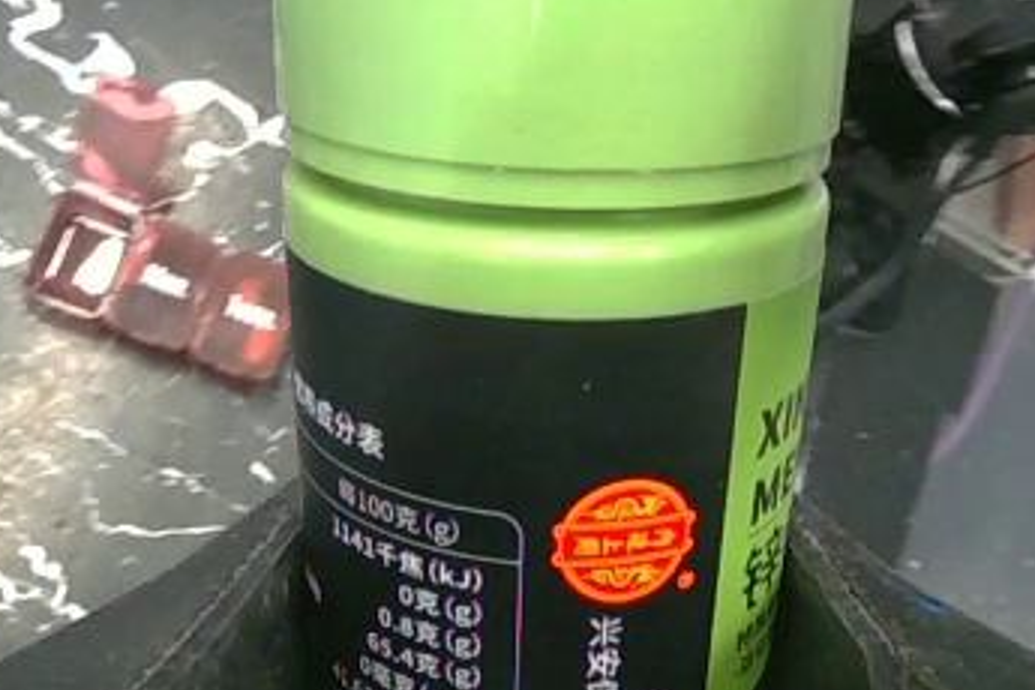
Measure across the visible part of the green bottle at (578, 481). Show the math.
Physical size: about 4.5 cm
Endpoints: (300, 475), (795, 487)
Size in pixels = sqrt((795 - 300)^2 + (487 - 475)^2) = 495 px
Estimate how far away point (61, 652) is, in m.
0.088
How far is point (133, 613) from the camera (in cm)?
9.8
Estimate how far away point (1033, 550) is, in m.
0.499
